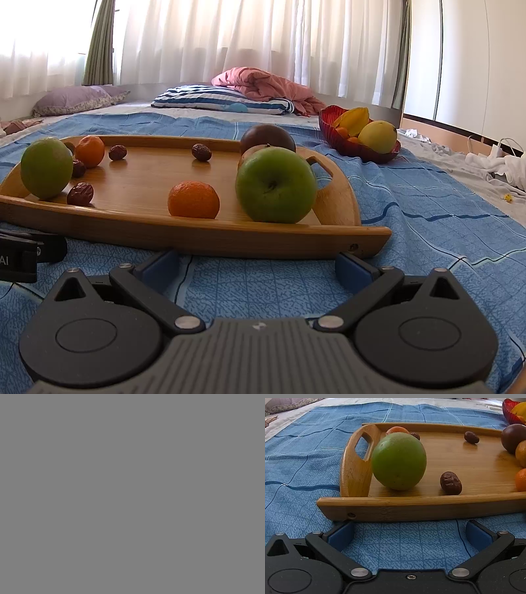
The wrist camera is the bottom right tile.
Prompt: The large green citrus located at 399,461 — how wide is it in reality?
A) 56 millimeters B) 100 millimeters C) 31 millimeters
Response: A)

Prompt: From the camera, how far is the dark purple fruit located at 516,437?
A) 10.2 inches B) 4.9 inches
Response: A)

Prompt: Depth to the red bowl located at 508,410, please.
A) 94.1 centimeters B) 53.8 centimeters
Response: B)

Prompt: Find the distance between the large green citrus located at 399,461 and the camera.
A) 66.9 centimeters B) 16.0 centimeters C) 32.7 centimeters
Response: B)

